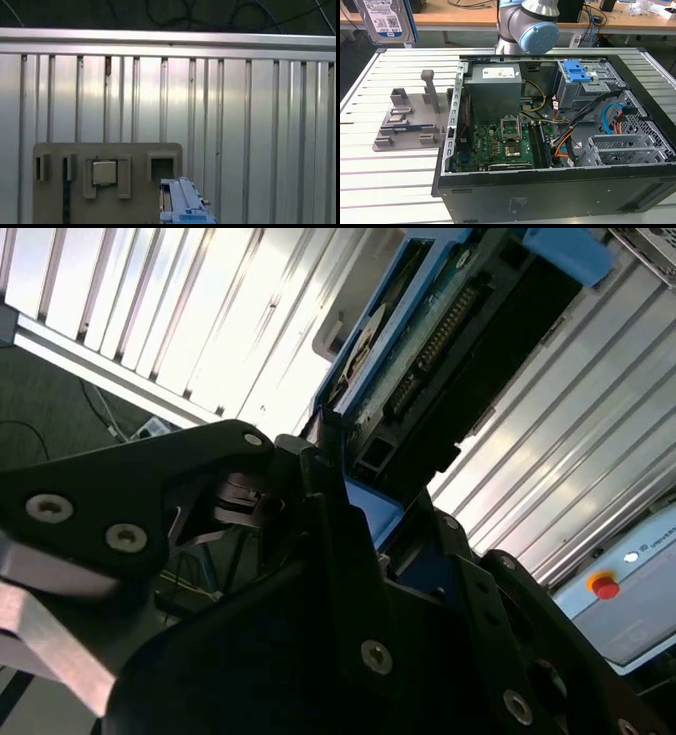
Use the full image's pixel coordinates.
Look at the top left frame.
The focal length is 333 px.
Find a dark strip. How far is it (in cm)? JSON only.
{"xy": [66, 212], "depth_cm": 45.1}
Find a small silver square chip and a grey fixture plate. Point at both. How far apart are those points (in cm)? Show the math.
Small silver square chip: at (103, 171), depth ≈ 45.1 cm
Grey fixture plate: at (94, 204), depth ≈ 45.9 cm
Gap across the image ≈ 4.8 cm
Depth gap = 45.9 - 45.1 = 0.8 cm
Straight-line distance = sqrt(gap across the image^2 + depth gap^2) = sqrt(4.8^2 + 0.8^2) = 4.9 cm
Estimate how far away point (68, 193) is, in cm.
45.5
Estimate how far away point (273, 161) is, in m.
0.47
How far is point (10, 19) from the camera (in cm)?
129.3
